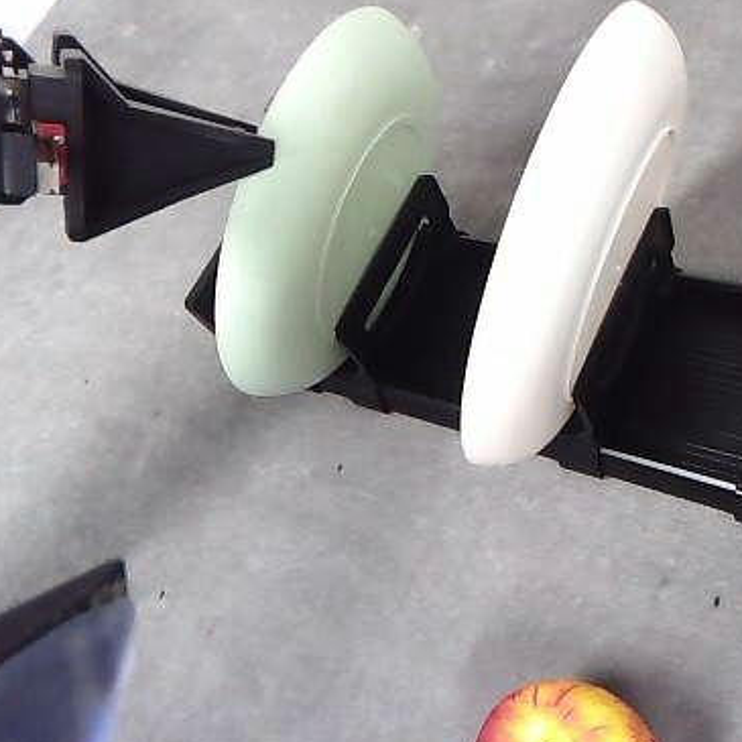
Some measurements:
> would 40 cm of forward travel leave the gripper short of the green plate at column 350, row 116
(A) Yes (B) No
B
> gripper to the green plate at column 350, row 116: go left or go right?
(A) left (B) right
A
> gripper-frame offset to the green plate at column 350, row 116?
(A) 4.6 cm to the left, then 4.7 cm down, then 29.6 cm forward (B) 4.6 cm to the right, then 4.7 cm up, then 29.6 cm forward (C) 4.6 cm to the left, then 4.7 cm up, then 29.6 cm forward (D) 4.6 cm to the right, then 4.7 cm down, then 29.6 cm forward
C
